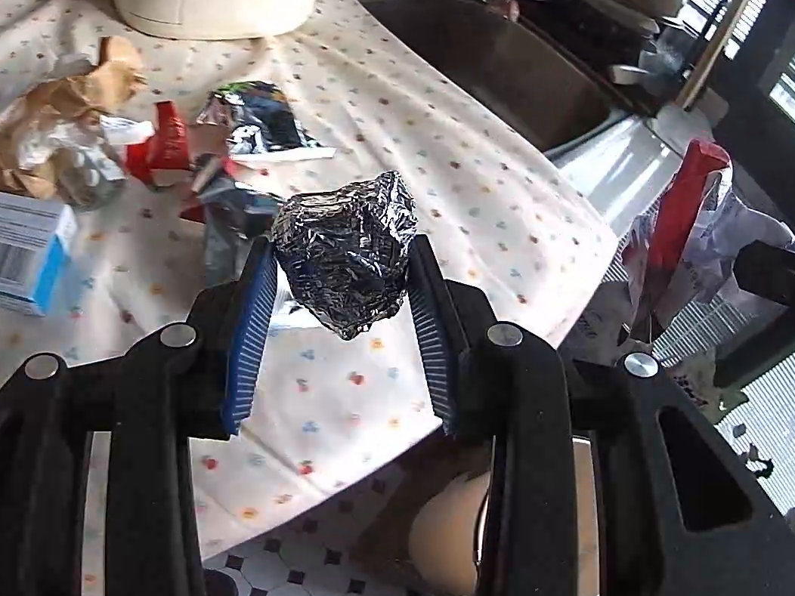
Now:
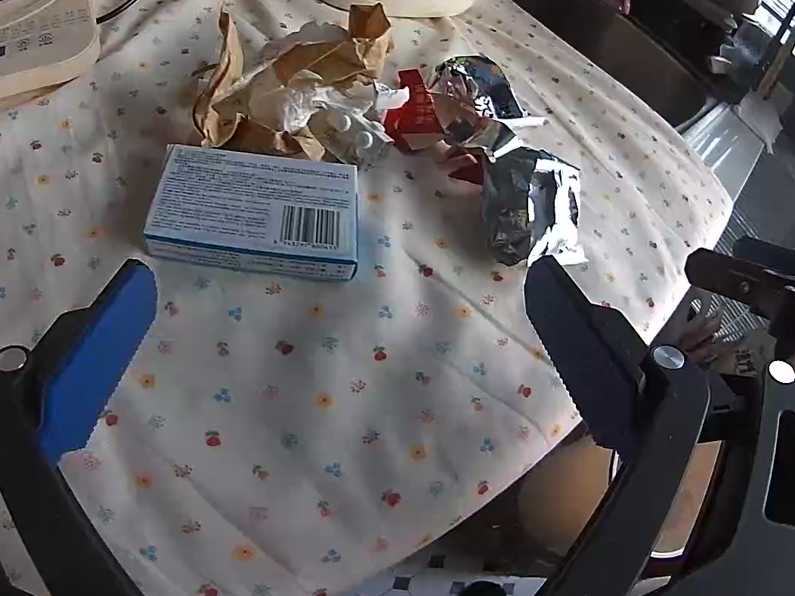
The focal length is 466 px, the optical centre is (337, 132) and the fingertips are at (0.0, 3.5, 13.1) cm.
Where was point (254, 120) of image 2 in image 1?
out of view
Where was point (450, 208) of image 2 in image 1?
[176, 252]
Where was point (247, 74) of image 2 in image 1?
[0, 112]
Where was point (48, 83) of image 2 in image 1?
out of view
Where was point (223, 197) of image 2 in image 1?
out of view
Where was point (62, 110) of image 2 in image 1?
out of view
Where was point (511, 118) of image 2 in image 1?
[285, 150]
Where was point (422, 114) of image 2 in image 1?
[170, 148]
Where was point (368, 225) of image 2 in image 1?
[78, 265]
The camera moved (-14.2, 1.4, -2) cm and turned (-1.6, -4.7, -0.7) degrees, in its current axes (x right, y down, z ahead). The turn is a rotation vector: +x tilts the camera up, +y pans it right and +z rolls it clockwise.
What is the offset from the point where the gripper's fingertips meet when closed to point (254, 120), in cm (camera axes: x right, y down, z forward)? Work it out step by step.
Same point in image 1: out of view, so can't triangulate
Depth ≈ 27.9 cm
Right of the camera = (x − centre x) × depth ÷ focal length = (254 − 337) × 27.9 ÷ 466 = -5.0 cm
Down from the camera = (y − centre y) × depth ÷ focal length = (120 − 132) × 27.9 ÷ 466 = -0.7 cm
From the fingertips = (right, down, depth) − fingertips = (-5.0, -0.7, 27.9) − (0.0, 3.5, 13.1) = (-5.0, -4.2, 14.8) cm
Would the fingertips close on that exact spot? no
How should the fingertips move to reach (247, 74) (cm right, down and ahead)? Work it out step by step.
Same point in image 1: (0, 112)
Lens distortion: too large to triangulate
Depth ≈ 28.3 cm
Right of the camera ≈ -5.6 cm
Down from the camera ≈ -3.6 cm
From the fingertips = (right, down, depth) − fingertips = (-5.6, -3.6, 28.3) − (0.0, 3.5, 13.1) = (-5.6, -7.1, 15.2) cm
Would the fingertips close on that exact spot? no
